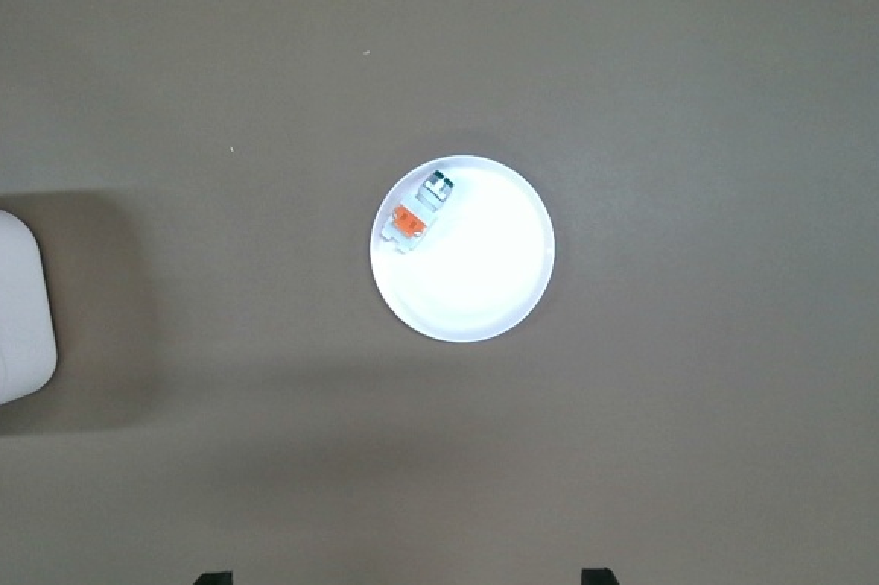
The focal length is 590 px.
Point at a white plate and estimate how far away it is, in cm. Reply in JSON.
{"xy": [476, 274], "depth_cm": 60.8}
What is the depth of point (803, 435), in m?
0.622
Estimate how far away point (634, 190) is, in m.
0.589
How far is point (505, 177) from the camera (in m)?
0.585
